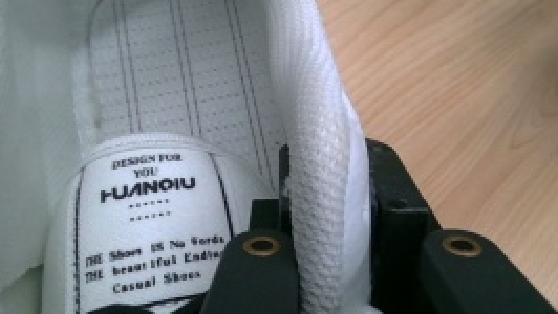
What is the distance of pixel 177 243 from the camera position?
109 mm

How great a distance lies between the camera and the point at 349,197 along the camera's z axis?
0.08m

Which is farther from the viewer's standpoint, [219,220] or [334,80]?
[219,220]

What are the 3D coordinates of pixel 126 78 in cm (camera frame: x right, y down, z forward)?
(-5.5, -2.8, 16.6)

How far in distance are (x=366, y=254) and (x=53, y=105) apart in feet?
0.38

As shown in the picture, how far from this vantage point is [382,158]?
0.10 meters

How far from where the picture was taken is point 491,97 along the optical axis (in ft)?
1.04

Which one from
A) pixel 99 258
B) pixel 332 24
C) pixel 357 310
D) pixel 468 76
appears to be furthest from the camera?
pixel 468 76

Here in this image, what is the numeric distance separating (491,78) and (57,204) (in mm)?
296

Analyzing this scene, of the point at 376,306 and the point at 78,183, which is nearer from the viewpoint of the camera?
the point at 376,306

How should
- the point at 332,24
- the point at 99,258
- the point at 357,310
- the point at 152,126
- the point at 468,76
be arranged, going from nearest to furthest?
the point at 357,310 → the point at 99,258 → the point at 152,126 → the point at 332,24 → the point at 468,76

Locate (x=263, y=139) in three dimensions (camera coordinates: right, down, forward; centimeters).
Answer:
(-0.5, -0.6, 15.8)

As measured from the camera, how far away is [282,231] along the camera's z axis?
0.294 ft

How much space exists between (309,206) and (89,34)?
5.16 inches

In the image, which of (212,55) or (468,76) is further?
(468,76)

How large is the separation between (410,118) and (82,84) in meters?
0.19

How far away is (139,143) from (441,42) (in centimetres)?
24.9

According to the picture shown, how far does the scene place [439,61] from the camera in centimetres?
31.1

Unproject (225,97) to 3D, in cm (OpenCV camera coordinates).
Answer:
(-1.9, -2.1, 16.3)

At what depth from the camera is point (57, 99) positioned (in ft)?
0.49

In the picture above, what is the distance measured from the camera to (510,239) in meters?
0.28

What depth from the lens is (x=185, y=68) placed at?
0.545ft

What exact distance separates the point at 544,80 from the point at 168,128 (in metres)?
0.30
